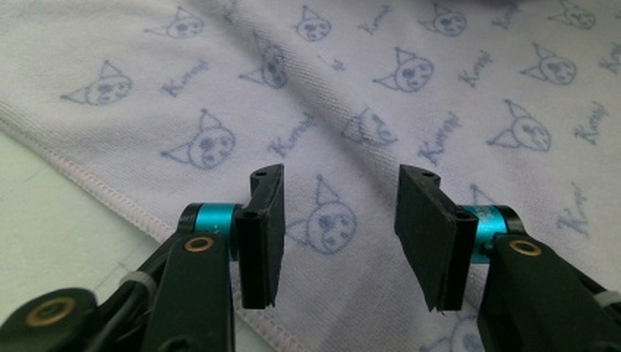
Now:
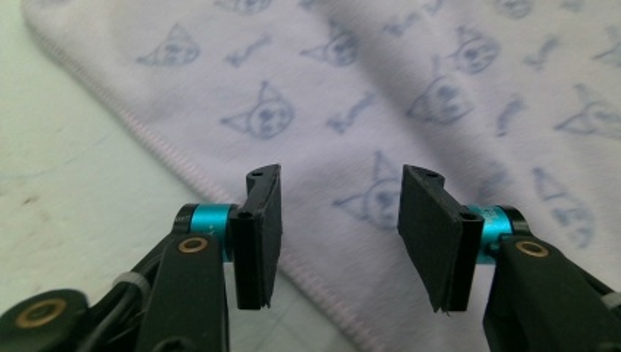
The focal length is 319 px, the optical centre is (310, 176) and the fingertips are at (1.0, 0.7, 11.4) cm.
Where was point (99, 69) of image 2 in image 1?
[16, 110]
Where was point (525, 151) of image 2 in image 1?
[461, 168]
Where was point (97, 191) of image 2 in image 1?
[25, 233]
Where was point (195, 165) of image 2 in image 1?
[134, 200]
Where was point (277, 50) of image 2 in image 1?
[214, 76]
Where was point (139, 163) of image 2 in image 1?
[72, 201]
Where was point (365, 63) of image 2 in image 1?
[302, 82]
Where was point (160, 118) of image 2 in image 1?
[93, 154]
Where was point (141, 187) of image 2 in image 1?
[74, 225]
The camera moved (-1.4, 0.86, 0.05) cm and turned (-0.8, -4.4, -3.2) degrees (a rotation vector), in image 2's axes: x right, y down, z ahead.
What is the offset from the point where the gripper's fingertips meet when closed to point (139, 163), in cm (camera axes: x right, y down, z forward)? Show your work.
In image 1: (72, 201)
Lens distortion: small
Corrected for the turn = (72, 201) rotated by (0.8, 4.4, 3.2) degrees = (107, 183)
Shift in x = 107 − 139 = -32 px
Pixels from centre = 107 − 310 = -203 px
Depth = (focal length × move right − pixels from centre × move ahead) / shift = (319 × (-1.4) − (-203) × 0.05) / (-32) = (-446.6 − (-10.15)) / (-32) = -436.45 / (-32) = 13.6 cm
Right of the camera = (x − centre x) × depth / focal length = (139 − 310) × 13.6 / 319 = -7.3 cm
Down from the camera = (y − centre y) × depth / focal length = (163 − 176) × 13.6 / 319 = -0.6 cm
From the fingertips = (right, down, depth) − fingertips = (-7.3, -0.6, 13.6) − (1.0, 0.7, 11.4) = (-8.3, -1.3, 2.2) cm
Between the fingers? no
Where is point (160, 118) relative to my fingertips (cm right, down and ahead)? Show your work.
In image 1: (93, 154)
Lens distortion: small
Corrected for the turn = (93, 154) rotated by (0.8, 4.4, 3.2) degrees = (128, 140)
Shift in x = 128 − 160 = -32 px
Pixels from centre = 128 − 310 = -182 px
Depth = (focal length × move right − pixels from centre × move ahead) / shift = (319 × (-1.4) − (-182) × 0.05) / (-32) = (-446.6 − (-9.1)) / (-32) = -437.5 / (-32) = 13.7 cm
Right of the camera = (x − centre x) × depth / focal length = (160 − 310) × 13.7 / 319 = -6.4 cm
Down from the camera = (y − centre y) × depth / focal length = (118 − 176) × 13.7 / 319 = -2.5 cm
From the fingertips = (right, down, depth) − fingertips = (-6.4, -2.5, 13.7) − (1.0, 0.7, 11.4) = (-7.4, -3.2, 2.3) cm
Between the fingers? no
